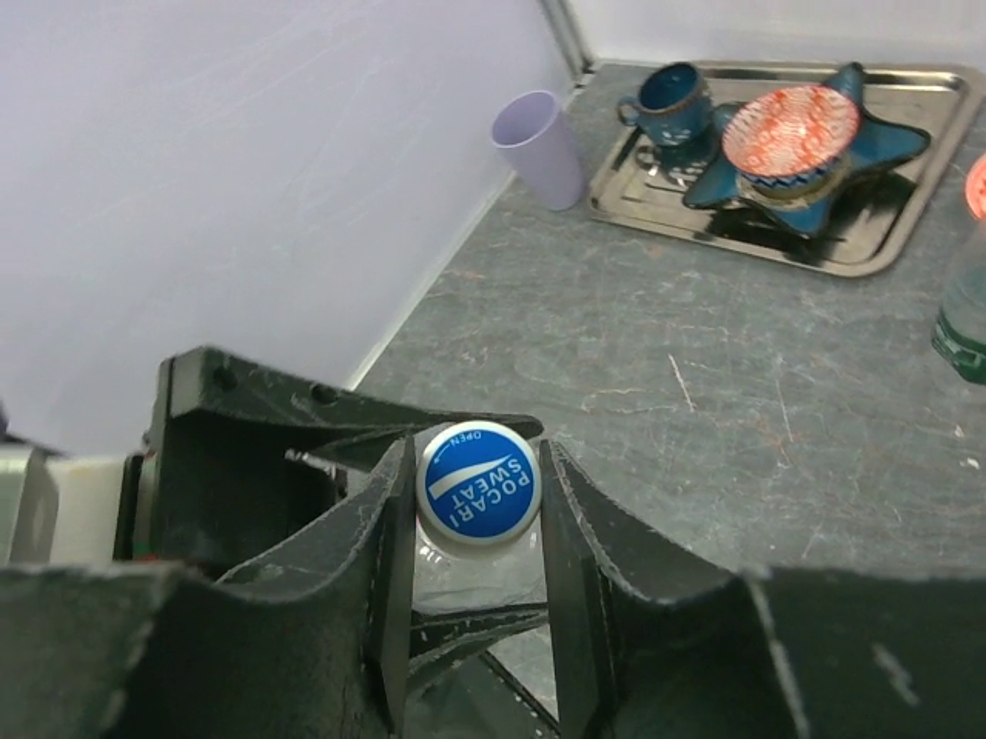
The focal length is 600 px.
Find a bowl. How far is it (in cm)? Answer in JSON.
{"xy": [786, 139], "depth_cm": 61.9}
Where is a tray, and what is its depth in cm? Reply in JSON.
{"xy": [932, 99], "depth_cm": 59.2}
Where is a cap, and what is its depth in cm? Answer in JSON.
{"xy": [478, 470], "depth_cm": 12.8}
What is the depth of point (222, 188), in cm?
65.4
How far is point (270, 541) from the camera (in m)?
0.191
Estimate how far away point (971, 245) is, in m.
0.349
